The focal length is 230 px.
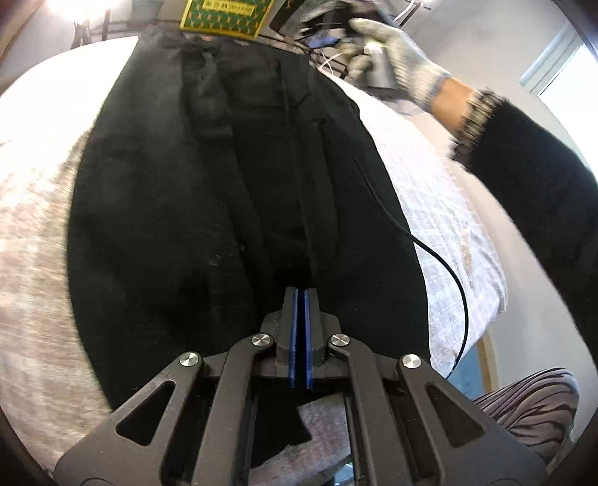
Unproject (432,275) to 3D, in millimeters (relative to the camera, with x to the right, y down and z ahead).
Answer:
(156, 42, 235)

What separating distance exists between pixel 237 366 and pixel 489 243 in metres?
0.644

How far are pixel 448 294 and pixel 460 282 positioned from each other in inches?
1.70

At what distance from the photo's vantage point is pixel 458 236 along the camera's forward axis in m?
0.334

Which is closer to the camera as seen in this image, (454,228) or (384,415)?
(384,415)

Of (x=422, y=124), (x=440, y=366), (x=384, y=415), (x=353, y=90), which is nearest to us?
(x=384, y=415)

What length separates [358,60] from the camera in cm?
20.8

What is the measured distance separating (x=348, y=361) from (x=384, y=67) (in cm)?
28.2

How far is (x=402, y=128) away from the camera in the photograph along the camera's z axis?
0.528m

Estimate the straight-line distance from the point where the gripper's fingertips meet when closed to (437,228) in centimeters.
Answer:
27.4

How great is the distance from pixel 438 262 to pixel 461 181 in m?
1.116

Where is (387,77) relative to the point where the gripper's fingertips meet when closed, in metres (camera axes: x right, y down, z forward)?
(0.102, -0.220, 0.070)

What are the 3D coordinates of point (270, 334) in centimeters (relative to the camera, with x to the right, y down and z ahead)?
(-1.1, 3.6, 8.2)

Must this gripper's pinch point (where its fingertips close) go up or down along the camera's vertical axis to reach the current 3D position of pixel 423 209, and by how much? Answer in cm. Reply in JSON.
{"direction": "up", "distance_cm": 8.0}

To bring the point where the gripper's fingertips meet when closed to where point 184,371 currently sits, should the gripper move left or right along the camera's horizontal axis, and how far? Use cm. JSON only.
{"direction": "left", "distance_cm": 3.7}

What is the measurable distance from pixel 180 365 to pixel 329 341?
5.4 centimetres

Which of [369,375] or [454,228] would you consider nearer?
[369,375]

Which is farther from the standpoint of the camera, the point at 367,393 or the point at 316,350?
the point at 316,350

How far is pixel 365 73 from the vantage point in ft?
0.696

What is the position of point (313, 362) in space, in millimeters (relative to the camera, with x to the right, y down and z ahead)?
(5, 42, 71)

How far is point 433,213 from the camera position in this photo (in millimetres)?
320

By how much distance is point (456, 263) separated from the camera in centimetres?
28.1

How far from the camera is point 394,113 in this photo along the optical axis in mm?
598

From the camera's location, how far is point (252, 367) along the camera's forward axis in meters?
0.065

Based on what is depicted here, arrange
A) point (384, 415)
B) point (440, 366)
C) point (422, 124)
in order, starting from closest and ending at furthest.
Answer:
point (384, 415), point (440, 366), point (422, 124)

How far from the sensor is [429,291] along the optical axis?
217 millimetres
